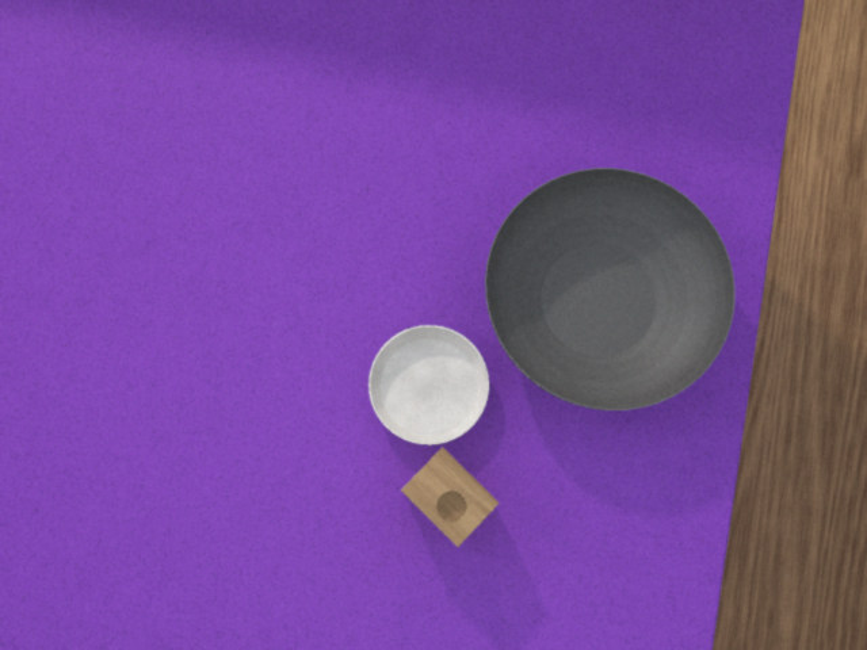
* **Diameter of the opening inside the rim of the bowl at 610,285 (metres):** 0.202
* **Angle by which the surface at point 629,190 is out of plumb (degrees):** 37
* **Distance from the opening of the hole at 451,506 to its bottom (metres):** 0.010
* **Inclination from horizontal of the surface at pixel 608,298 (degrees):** 0
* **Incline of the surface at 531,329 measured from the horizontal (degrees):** 29
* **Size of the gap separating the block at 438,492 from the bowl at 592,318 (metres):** 0.088
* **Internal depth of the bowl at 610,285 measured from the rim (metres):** 0.051
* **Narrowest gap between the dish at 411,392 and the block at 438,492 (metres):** 0.006
